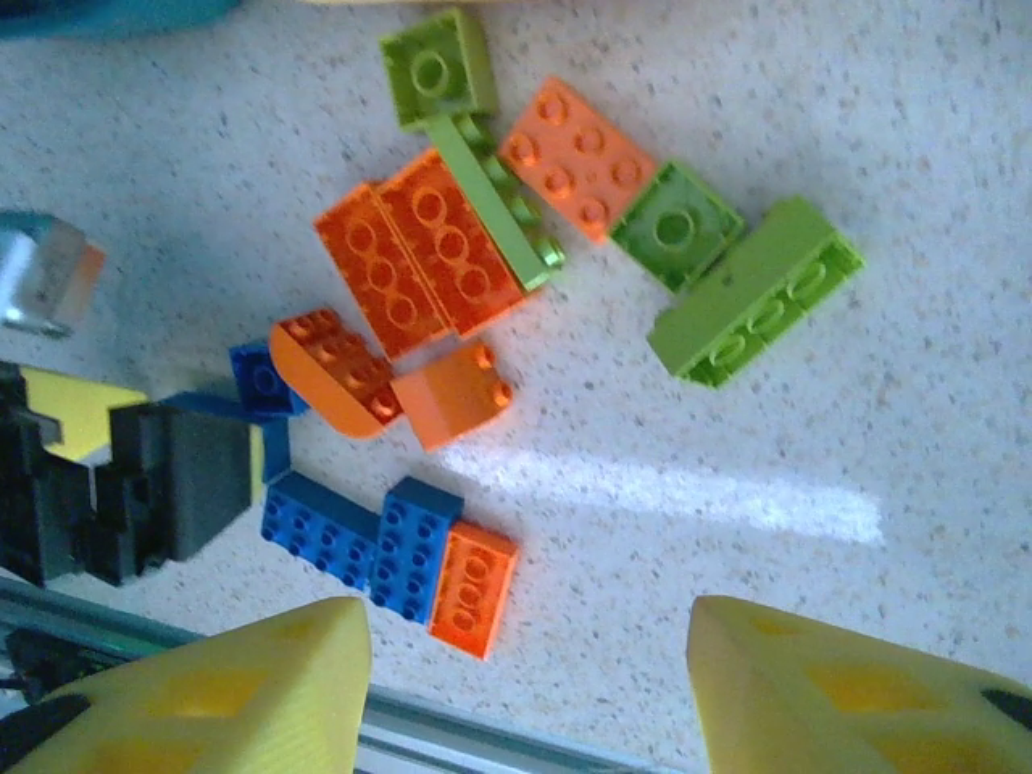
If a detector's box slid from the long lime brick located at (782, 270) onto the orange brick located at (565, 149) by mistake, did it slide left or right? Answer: left
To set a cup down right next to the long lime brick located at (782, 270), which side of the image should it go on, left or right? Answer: right
